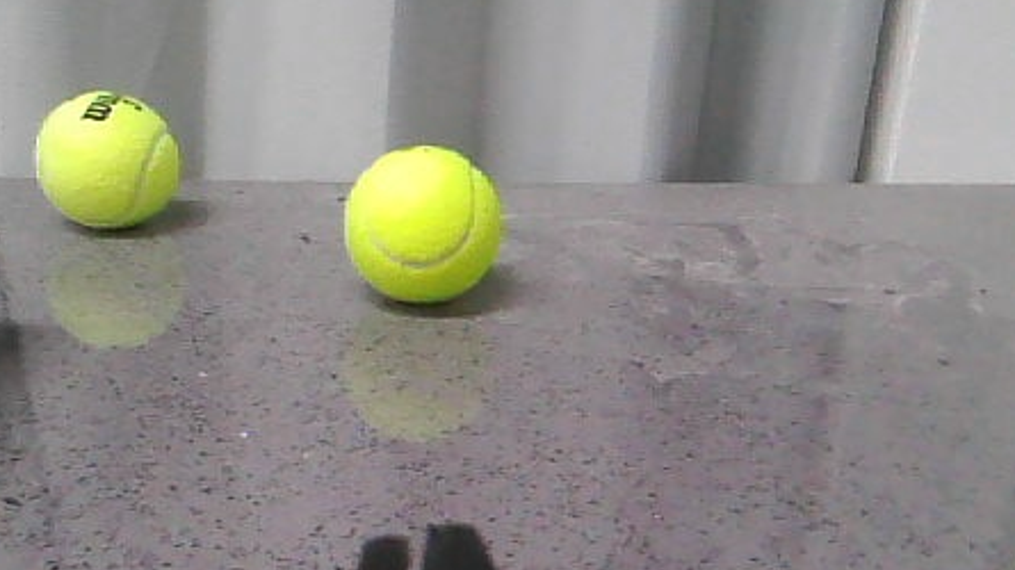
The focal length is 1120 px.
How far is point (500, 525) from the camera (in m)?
0.32
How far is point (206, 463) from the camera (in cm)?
34.6
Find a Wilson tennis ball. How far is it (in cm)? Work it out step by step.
Location: (110, 163)
Opposite edges: (37, 159), (181, 159)
Span in the image = 181 - 37 = 144 px
Actual span ≈ 6.7 cm
Distance = focal length * actual span / span in the image = 1120 * 6.7 / 144 = 52.1 cm
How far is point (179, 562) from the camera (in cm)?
29.7
